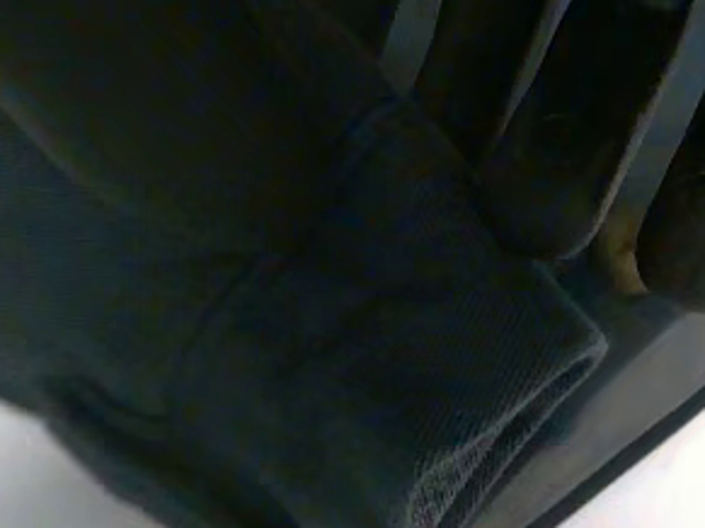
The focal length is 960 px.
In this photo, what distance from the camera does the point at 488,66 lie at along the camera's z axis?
133mm

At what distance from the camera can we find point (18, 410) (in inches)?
6.41

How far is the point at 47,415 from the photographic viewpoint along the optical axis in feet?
0.529

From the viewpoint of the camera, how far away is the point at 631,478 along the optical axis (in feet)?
0.616

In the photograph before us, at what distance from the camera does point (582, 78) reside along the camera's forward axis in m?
0.117

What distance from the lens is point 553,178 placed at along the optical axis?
115 millimetres
